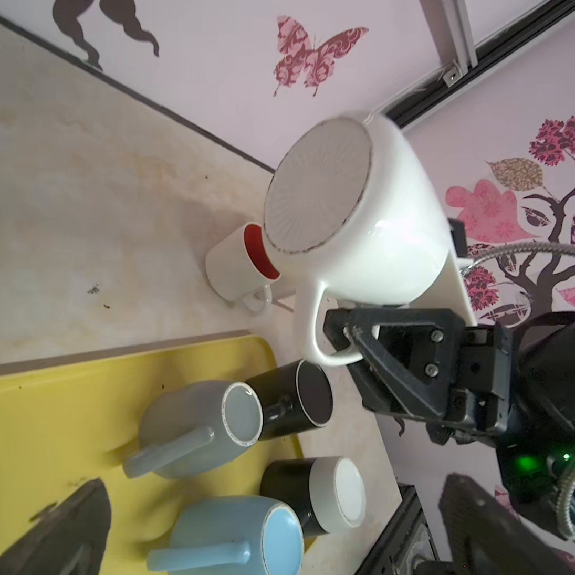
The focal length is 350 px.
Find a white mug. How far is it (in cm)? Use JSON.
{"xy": [355, 221], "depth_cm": 16.7}
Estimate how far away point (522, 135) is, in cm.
69.6
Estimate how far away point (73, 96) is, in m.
0.424
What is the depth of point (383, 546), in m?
0.600
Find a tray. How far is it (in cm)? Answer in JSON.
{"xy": [36, 431], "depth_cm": 27.5}
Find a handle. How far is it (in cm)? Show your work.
Location: (155, 456)
Edge pixels: (123, 469), (213, 432)
Size in the image = sqrt((213 - 123)^2 + (469 - 432)^2) = 97 px
True size ≈ 8.0 cm
Depth = focal length * true size / size in the image = 350 * 8.0 / 97 = 28.9 cm
